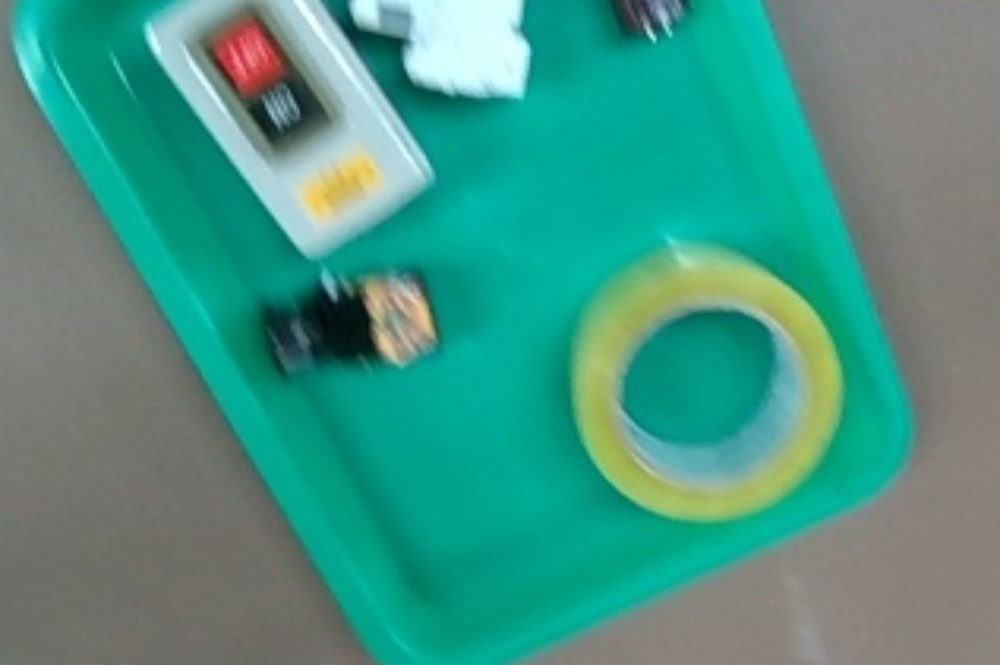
(1) Determine whether the tape seen at column 686, row 480 is narrower than 0.05 m.
[A] No [B] Yes
Solution: A
(2) How far off is the green tray seen at column 440, row 490 from whoever took this picture?
[A] 0.55 m [B] 0.30 m
Solution: A
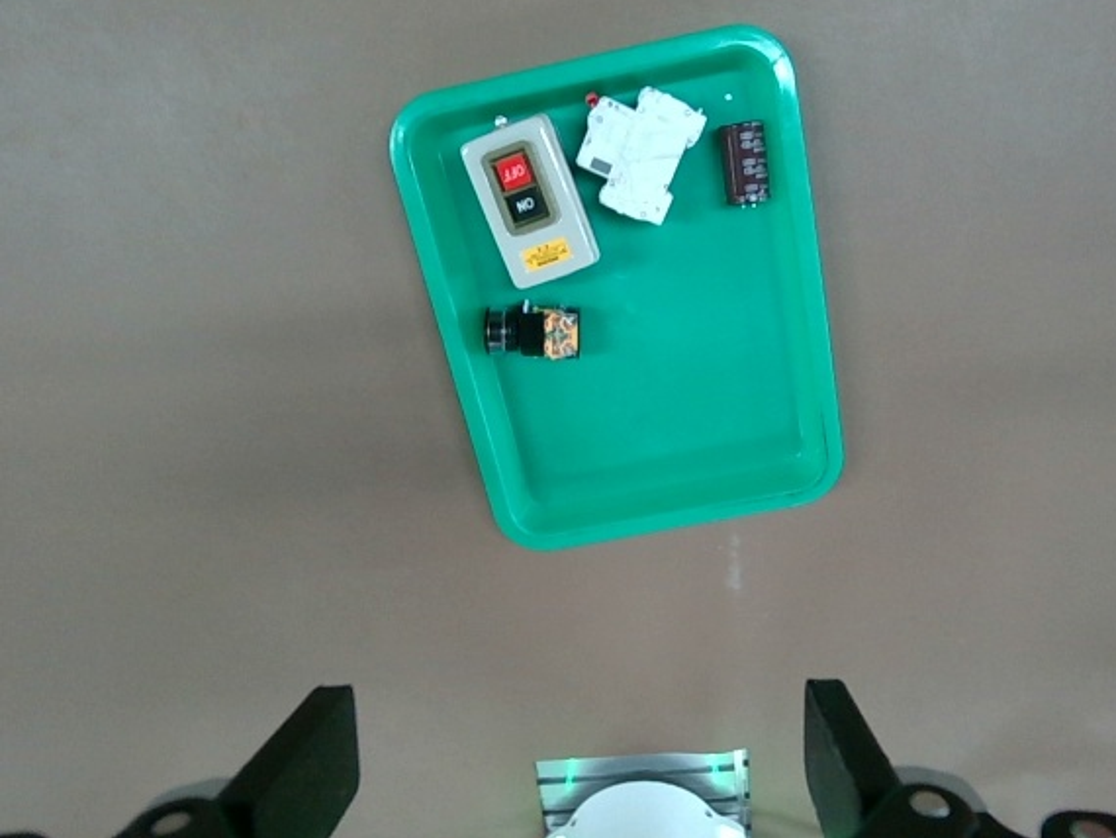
(3) Determine whether the green tray seen at column 694, row 412 is narrower than 0.4 m.
[A] Yes [B] No
Solution: A
(4) How far off is the green tray seen at column 694, row 412 from whoever took this picture?
[A] 0.96 m [B] 1.62 m [C] 0.57 m
Solution: C
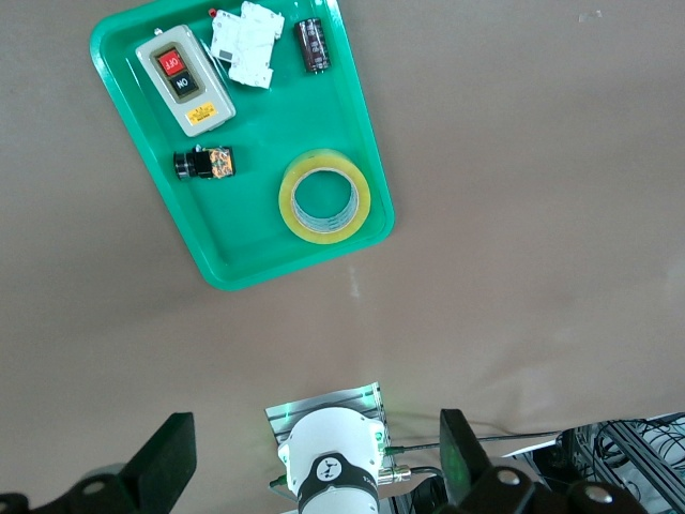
(5) How far off is the tape seen at column 322, row 230 from whoever took this picture?
[A] 0.52 m [B] 0.28 m [C] 0.97 m [D] 1.81 m
Solution: A
